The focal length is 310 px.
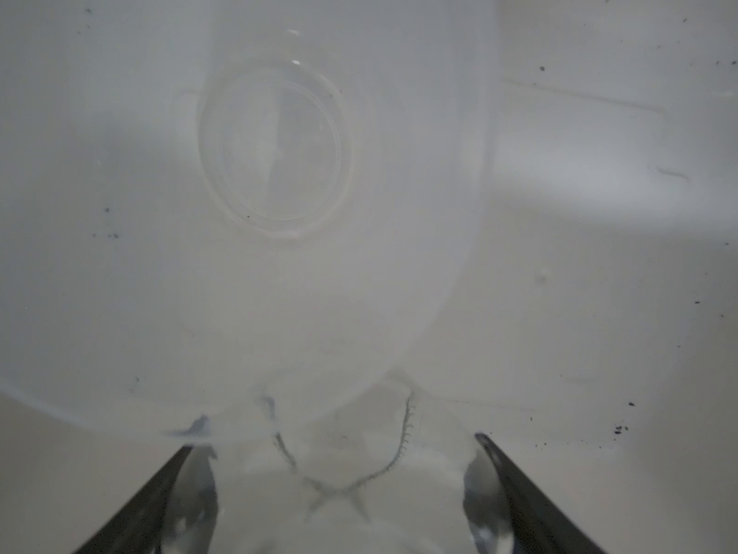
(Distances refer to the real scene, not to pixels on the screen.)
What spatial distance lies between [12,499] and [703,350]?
0.380m

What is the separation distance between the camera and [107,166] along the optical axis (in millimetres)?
115

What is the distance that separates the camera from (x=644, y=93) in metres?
0.129

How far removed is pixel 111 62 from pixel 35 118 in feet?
0.123

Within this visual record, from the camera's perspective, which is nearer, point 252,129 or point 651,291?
point 252,129

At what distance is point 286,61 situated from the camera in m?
0.111

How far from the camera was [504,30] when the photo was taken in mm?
117

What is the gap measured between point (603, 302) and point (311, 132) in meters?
0.151

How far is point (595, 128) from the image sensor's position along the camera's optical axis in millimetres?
131

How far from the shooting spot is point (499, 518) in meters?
0.078

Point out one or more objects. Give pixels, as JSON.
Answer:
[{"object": "round glass vessel", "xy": [273, 153]}]

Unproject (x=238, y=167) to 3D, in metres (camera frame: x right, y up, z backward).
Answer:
(-0.053, 0.041, -0.120)

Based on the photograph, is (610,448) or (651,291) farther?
(610,448)

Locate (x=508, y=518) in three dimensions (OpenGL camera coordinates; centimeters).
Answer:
(3.1, -5.2, -7.5)

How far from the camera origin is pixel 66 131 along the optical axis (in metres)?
0.109

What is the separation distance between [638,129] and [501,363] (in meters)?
0.107

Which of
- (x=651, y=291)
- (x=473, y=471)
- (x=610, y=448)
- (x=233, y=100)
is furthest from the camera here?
(x=610, y=448)

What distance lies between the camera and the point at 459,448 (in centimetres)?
16.5
